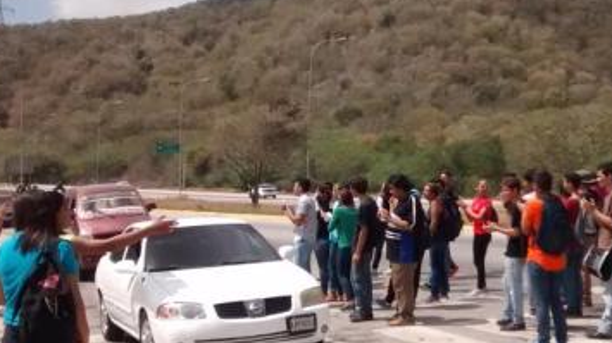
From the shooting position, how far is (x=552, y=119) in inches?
2421

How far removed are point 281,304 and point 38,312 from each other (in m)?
4.32

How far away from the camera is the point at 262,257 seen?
10.7m

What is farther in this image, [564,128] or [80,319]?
[564,128]

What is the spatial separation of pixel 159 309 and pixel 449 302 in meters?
5.93

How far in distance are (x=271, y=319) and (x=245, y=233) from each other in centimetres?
186

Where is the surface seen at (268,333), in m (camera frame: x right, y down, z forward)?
(-0.34, 1.45, 9.43)

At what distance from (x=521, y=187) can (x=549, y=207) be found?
422 centimetres

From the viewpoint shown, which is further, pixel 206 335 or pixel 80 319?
pixel 206 335

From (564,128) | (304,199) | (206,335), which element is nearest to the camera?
(206,335)

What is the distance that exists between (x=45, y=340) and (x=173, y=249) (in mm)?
5088

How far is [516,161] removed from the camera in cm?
5810

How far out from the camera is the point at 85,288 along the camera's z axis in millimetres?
17855

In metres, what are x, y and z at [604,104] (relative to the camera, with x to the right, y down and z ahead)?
(21.62, -4.90, 74.66)

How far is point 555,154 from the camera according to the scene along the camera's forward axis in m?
57.2

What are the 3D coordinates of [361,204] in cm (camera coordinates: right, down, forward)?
(66, 39, 1259)

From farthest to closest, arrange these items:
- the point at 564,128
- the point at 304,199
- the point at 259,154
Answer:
the point at 259,154 → the point at 564,128 → the point at 304,199

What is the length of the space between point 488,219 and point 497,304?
1.44 meters

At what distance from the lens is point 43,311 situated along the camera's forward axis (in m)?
5.47

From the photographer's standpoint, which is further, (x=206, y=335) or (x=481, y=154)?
(x=481, y=154)

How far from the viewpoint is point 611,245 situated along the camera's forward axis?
1087 centimetres

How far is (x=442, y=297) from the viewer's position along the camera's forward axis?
14.7 m

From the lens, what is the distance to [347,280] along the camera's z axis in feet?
45.6
